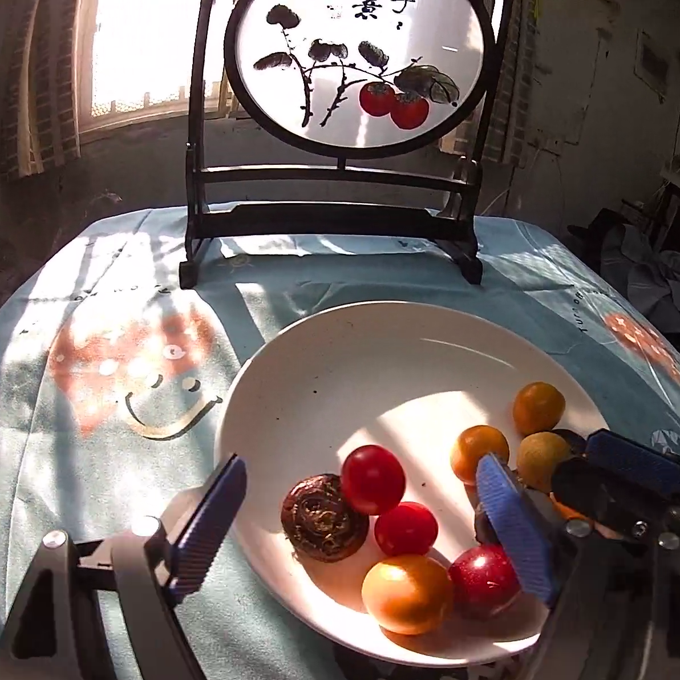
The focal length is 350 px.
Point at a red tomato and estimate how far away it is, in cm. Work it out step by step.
Position in the image: (373, 478)
Edges: (340, 480), (405, 480)
Span in the image = 405 - 340 = 65 px
Real span ≈ 2.8 cm
Distance from the camera = focal length * real span / span in the image = 350 * 2.8 / 65 = 15.1 cm
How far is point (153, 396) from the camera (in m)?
0.217
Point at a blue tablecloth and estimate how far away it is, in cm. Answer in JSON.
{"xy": [76, 457], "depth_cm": 16.6}
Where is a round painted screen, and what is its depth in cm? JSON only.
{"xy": [355, 75], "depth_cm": 29.3}
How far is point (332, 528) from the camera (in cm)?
14.8
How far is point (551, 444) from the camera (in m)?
0.174
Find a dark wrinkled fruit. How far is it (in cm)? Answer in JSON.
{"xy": [324, 522], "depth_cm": 14.9}
